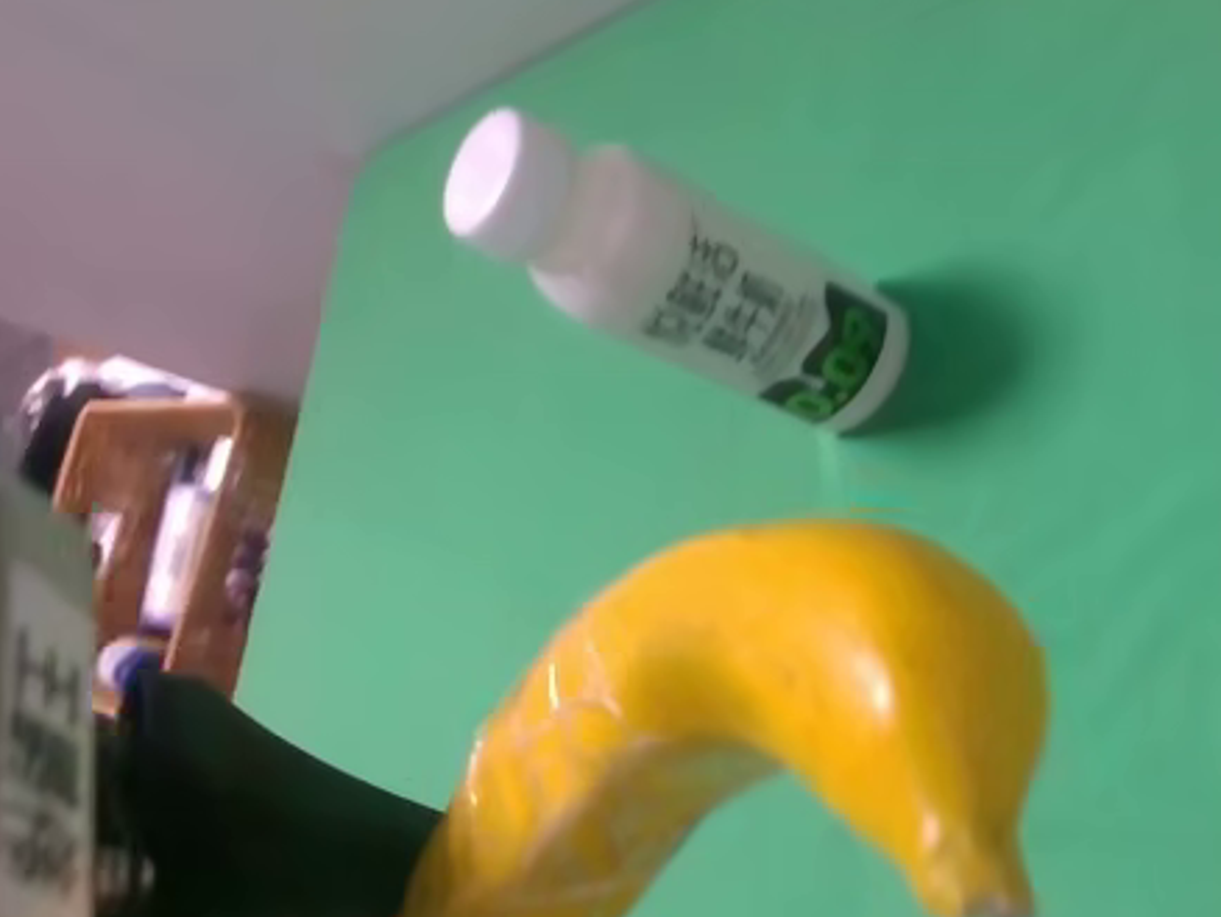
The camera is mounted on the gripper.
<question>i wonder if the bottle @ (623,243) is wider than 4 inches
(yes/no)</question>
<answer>No</answer>
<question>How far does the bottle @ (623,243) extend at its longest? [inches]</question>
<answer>Roughly 5.9 inches</answer>
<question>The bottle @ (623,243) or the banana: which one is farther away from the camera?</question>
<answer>The bottle</answer>
